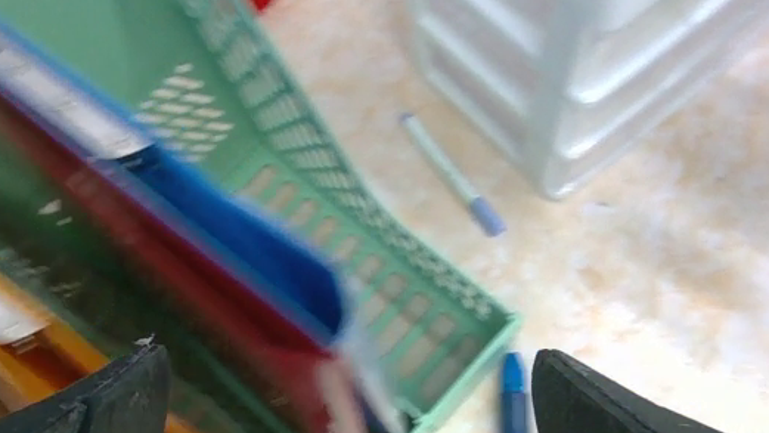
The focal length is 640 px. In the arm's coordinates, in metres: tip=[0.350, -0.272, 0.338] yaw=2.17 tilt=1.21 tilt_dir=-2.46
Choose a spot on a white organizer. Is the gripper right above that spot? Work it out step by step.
White organizer: pixel (580, 24)
Spot straight below the gripper: (348, 369)
Offset right in the image: about 0.088 m
Offset up in the image: about 0.178 m
Image right, in the arm's axes = (cos(yaw), sin(yaw)) = (cos(2.17), sin(2.17)) = (-0.564, 0.826)
Image up, in the arm's axes = (-sin(yaw), cos(yaw)) = (-0.826, -0.564)
Move = offset right * image right + offset up * image up = 0.088 * (-0.564, 0.826) + 0.178 * (-0.826, -0.564) = (-0.197, -0.028) m
Goal = tip + move = (0.350, -0.272) + (-0.197, -0.028) = (0.153, -0.300) m
Length of the move = sqrt((-0.197)^2 + (-0.028)^2) = 0.199 m
Lined up (within 0.02 m)? 0.199 >= 0.02, so no
